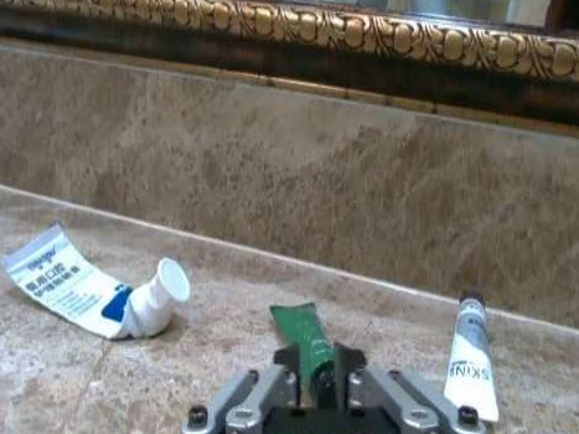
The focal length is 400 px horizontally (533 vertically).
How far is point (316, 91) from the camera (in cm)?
35.9
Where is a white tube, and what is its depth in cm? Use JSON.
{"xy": [470, 354], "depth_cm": 28.3}
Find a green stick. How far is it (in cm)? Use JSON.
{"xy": [300, 325], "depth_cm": 30.1}
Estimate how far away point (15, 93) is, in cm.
44.3
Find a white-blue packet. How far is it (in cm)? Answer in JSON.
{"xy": [83, 285], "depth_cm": 32.2}
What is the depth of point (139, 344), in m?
0.282
